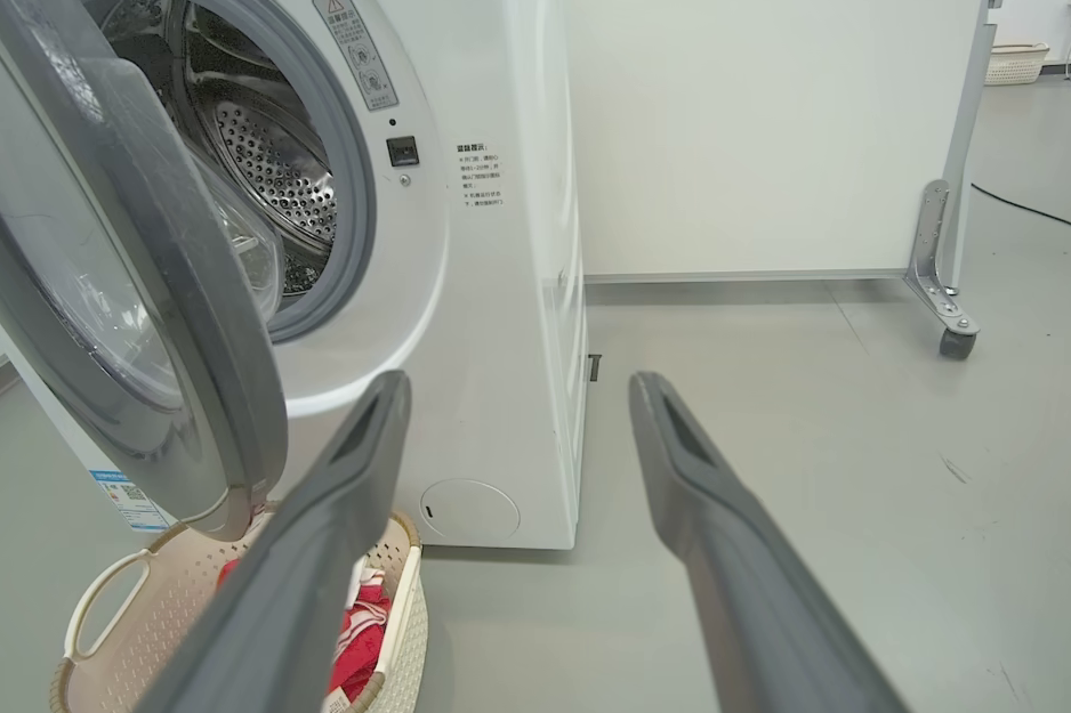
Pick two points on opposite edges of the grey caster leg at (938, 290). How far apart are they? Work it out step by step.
Actual span ≈ 23.9 cm
Edges: (921, 206), (953, 359)
Span in the image = √((953 − 921)² + (359 − 206)²) = 156 px
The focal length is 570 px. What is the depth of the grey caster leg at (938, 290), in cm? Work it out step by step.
Depth = focal length × actual span ÷ span in the image = 570 × 23.9 ÷ 156 = 87.3 cm
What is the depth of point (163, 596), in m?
0.53
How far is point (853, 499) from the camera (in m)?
0.63
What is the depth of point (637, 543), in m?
0.62
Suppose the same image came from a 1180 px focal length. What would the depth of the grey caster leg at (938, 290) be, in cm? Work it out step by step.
Depth = focal length × actual span ÷ span in the image = 1180 × 23.9 ÷ 156 = 180.8 cm
